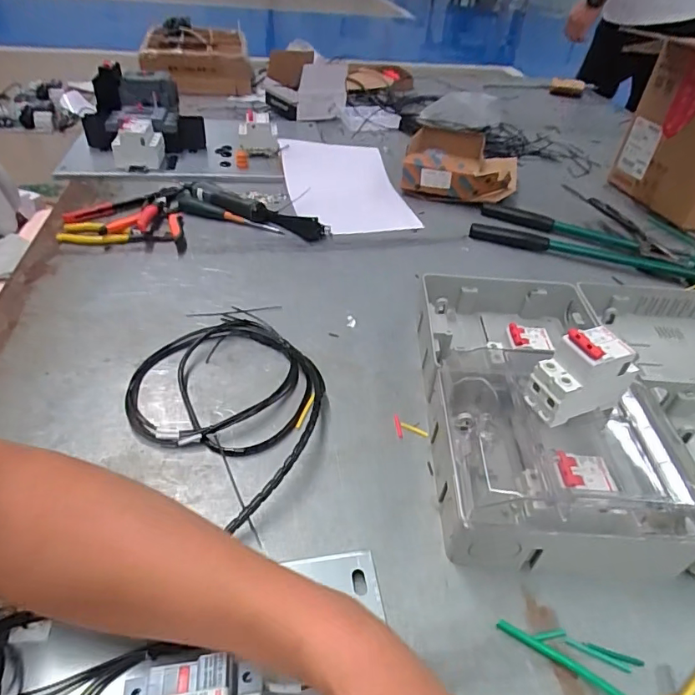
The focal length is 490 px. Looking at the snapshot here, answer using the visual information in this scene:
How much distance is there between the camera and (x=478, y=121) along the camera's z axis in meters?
1.26

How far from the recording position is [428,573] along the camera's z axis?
40.1 cm

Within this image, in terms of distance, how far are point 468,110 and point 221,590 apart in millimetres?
1263

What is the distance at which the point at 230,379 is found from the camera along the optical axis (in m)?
0.55

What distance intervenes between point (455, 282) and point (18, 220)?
3.087 feet

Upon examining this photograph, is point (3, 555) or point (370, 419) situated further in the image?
point (370, 419)

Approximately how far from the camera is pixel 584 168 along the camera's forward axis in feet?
3.63

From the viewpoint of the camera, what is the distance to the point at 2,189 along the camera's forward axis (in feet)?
3.27

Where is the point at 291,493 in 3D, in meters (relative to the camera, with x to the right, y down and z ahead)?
(-0.051, 0.134, 0.452)

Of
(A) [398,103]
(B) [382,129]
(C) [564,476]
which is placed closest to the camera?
(C) [564,476]

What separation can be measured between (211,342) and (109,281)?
19.5 centimetres

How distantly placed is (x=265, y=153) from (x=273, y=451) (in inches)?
26.63

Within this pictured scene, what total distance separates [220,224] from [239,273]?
147 millimetres

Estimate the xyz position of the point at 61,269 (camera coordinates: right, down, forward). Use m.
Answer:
(-0.393, -0.107, 0.674)

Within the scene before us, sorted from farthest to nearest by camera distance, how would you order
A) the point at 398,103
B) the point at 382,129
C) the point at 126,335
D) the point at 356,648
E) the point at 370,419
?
the point at 398,103 → the point at 382,129 → the point at 126,335 → the point at 370,419 → the point at 356,648

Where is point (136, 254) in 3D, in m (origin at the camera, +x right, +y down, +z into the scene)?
(-0.307, -0.136, 0.715)

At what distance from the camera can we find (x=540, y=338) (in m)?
0.53

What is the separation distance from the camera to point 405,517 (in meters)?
0.44

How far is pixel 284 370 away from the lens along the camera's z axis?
56.1 cm

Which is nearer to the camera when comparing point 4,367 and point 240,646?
point 240,646

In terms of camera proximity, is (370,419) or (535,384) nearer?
(535,384)

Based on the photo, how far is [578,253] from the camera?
80.3cm

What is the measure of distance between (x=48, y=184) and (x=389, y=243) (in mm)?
1881
